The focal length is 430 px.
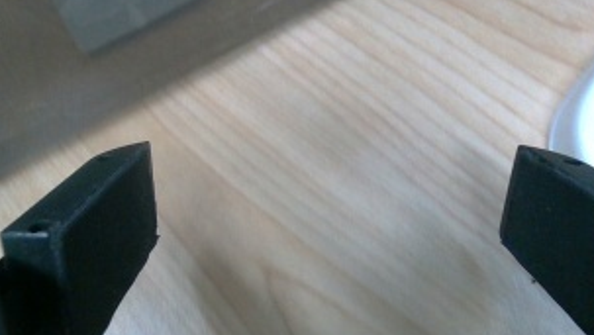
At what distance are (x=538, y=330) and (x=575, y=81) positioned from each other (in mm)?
78

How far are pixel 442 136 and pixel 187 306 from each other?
86 mm

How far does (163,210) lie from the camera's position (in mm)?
122

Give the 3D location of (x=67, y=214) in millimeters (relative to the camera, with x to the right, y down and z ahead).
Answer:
(-33, 7, 61)

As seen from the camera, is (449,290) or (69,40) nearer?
(449,290)

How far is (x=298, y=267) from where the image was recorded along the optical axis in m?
0.113

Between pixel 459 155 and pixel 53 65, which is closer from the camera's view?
pixel 459 155

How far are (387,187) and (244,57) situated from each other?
0.217 ft

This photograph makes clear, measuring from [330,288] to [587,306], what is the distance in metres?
0.056

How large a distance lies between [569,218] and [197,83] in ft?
0.365

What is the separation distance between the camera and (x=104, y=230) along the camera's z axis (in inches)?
2.70

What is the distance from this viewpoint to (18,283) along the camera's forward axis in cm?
6.0

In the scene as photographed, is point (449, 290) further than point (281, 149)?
No

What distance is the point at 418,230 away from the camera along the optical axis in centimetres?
11.6

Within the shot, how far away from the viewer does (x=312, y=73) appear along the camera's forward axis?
14.1 cm

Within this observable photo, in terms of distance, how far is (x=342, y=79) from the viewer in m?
0.139

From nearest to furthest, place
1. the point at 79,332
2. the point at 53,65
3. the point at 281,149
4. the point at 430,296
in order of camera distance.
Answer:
the point at 79,332 → the point at 430,296 → the point at 281,149 → the point at 53,65

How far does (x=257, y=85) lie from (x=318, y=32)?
1.20 inches

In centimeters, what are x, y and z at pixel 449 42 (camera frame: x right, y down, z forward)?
(5.2, -4.3, 14.4)

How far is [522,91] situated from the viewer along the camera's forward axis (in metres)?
0.133

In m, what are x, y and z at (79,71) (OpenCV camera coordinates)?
(-0.077, -0.034, 0.147)

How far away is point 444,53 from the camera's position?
14.1 cm

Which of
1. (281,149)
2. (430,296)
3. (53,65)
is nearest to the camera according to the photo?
(430,296)
